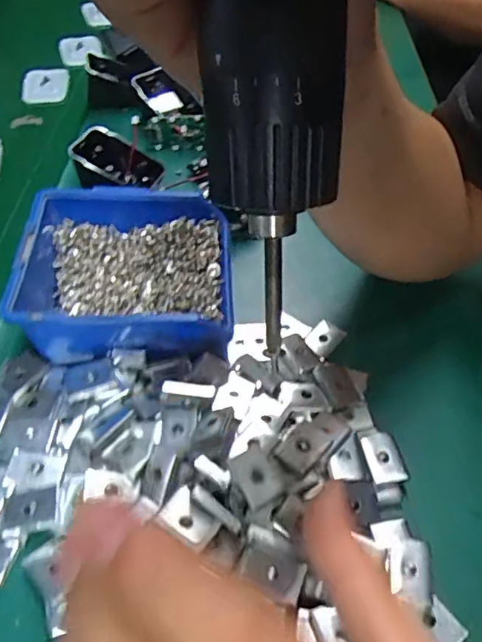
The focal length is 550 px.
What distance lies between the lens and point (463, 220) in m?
0.322

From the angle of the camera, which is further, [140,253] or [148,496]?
[140,253]

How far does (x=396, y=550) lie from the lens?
262mm

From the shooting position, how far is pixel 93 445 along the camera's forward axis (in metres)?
0.293

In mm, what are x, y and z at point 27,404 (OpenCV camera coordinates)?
(-121, 47, 315)

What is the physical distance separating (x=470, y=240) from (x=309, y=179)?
235 millimetres

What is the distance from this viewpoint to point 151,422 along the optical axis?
0.302 meters

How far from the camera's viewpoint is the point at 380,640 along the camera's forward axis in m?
0.140

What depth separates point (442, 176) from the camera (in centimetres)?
30.9

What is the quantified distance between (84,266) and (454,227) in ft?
0.753

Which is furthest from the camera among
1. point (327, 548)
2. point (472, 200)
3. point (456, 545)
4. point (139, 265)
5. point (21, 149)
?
point (21, 149)

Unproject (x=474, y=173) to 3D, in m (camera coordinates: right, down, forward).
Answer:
(0.130, -0.082, 0.307)

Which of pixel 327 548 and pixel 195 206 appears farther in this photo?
pixel 195 206

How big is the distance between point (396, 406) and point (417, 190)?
126mm

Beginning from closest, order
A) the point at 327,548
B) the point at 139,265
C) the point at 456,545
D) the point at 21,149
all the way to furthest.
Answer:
the point at 327,548 → the point at 456,545 → the point at 139,265 → the point at 21,149

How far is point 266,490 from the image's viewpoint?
26.6 cm

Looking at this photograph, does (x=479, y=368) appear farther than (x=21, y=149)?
No

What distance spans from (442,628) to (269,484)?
0.097m

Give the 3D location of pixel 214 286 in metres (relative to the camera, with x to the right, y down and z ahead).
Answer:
(-0.016, -0.021, 0.336)

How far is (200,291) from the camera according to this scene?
1.091 feet

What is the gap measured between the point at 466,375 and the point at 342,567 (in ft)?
0.730

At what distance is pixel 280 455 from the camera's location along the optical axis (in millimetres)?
281

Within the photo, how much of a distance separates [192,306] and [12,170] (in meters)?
0.330
